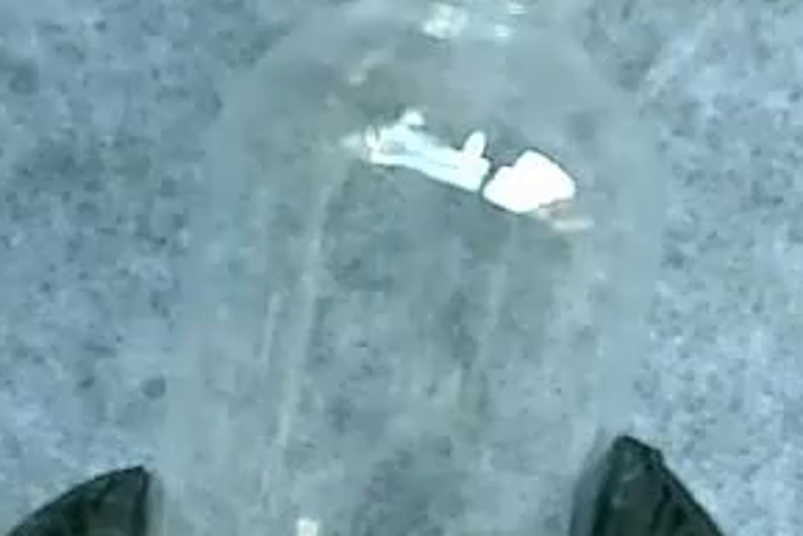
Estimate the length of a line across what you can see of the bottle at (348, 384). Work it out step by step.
Actual span ≈ 4.5 cm
Endpoints: (182, 356), (606, 428)
Apparent span = √((606 − 182)² + (428 − 356)²) = 430 px
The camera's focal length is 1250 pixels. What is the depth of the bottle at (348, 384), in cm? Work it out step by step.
Depth = focal length × actual span ÷ apparent span = 1250 × 4.5 ÷ 430 = 13.1 cm
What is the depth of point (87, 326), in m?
0.130
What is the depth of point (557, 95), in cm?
12.6
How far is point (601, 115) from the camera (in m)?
0.129
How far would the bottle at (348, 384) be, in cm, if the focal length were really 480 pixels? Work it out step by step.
Depth = focal length × actual span ÷ apparent span = 480 × 4.5 ÷ 430 = 5.0 cm
